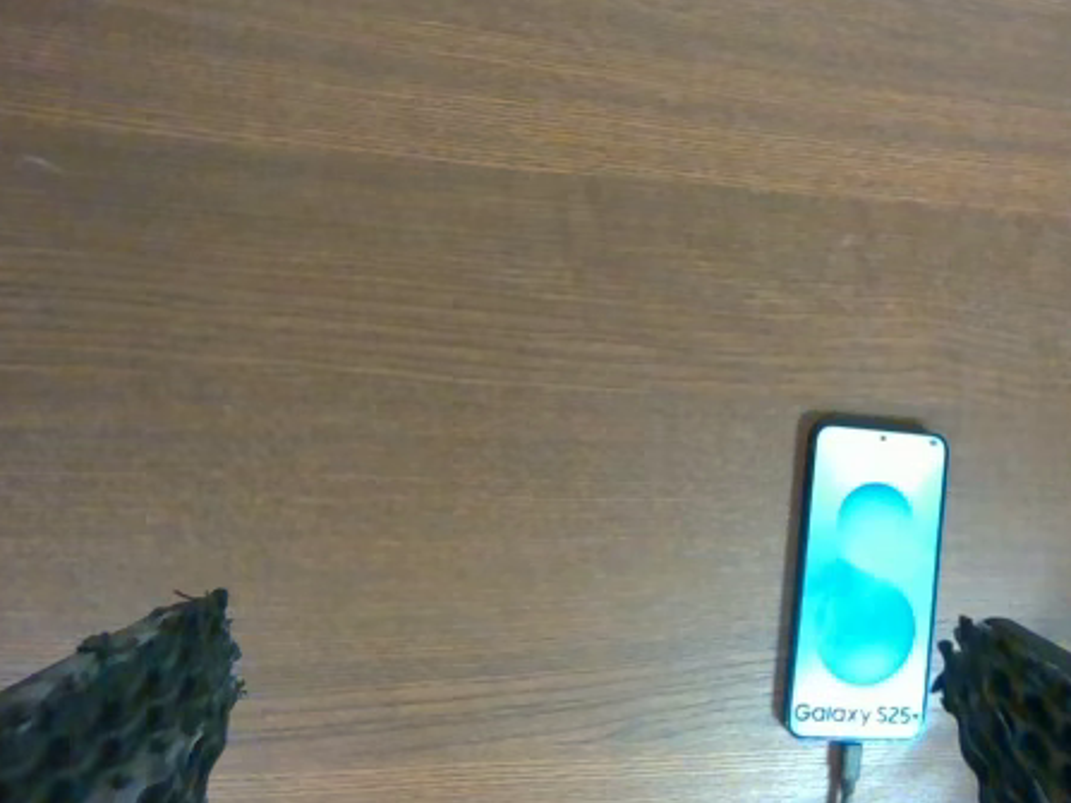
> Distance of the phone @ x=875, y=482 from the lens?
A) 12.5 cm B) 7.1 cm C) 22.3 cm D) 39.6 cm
D
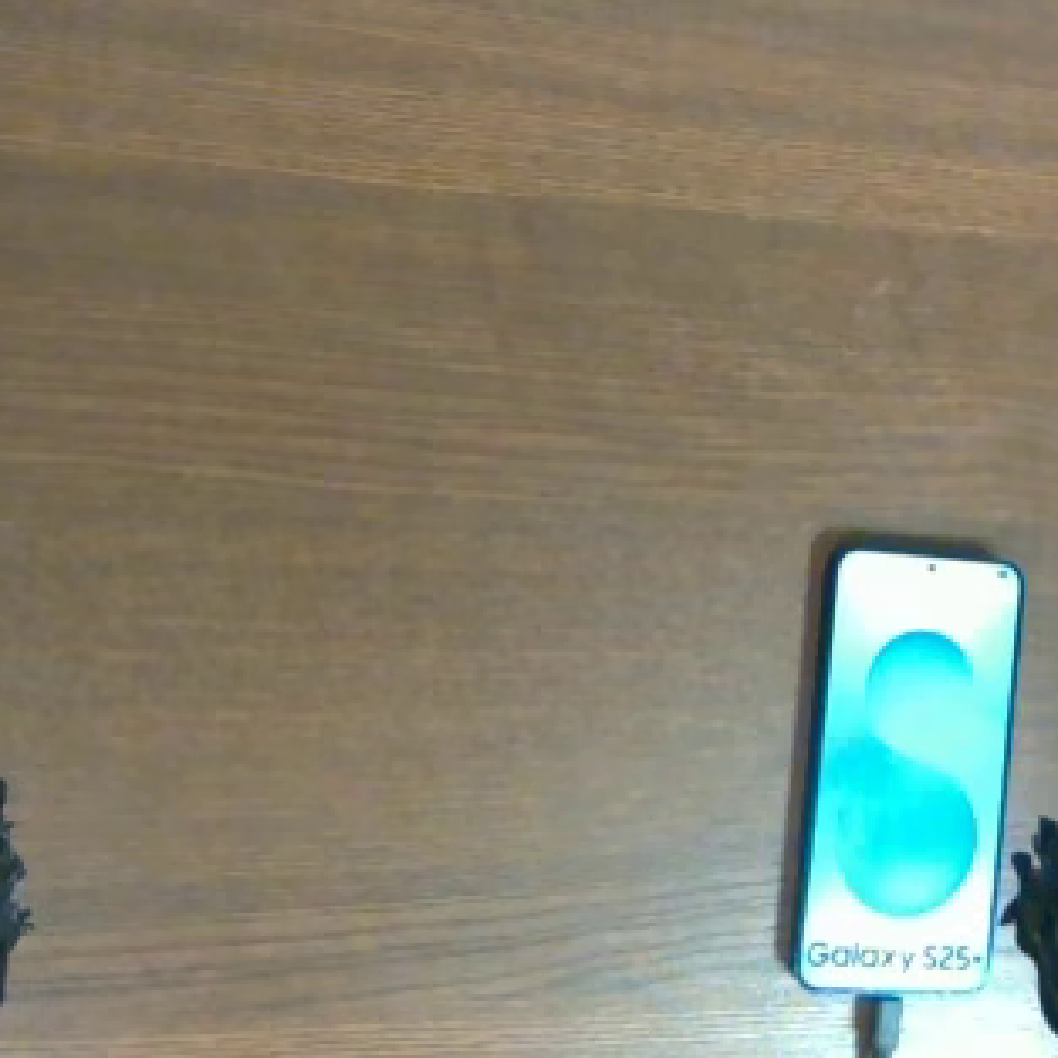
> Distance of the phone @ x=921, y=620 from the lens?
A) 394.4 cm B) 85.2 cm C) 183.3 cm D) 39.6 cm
D
